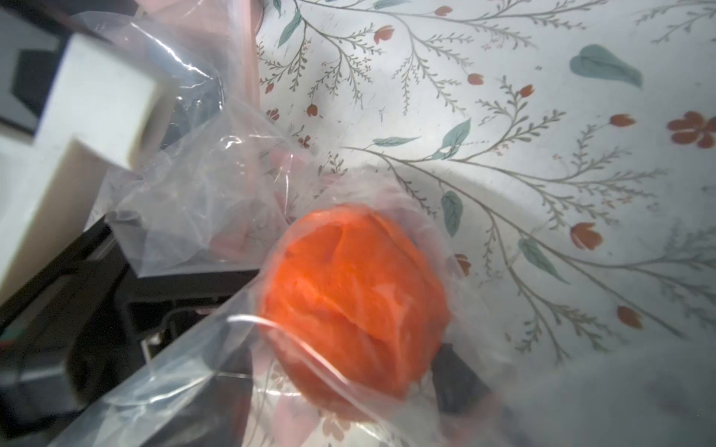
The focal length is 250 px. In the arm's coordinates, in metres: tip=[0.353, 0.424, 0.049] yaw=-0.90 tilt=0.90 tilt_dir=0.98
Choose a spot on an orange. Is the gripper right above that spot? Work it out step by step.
Orange: pixel (352, 310)
Spot straight below the gripper: (372, 354)
Offset right in the image: about 0.009 m, after correcting for the viewing angle (in raw pixels, the point is left of the landing spot)
Offset up in the image: about 0.016 m
Image right, in the arm's axes = (cos(yaw), sin(yaw)) = (cos(-0.90), sin(-0.90)) = (0.622, -0.783)
Image up, in the arm's axes = (-sin(yaw), cos(yaw)) = (0.783, 0.622)
Move = offset right * image right + offset up * image up = 0.009 * (0.622, -0.783) + 0.016 * (0.783, 0.622) = (0.018, 0.003) m
New position = tip + move = (0.353, 0.424) + (0.018, 0.003) = (0.371, 0.427) m
Distance to move = sqrt(0.018^2 + 0.003^2) = 0.018 m
Lined up (within 0.02 m)? 0.018 < 0.02, so yes
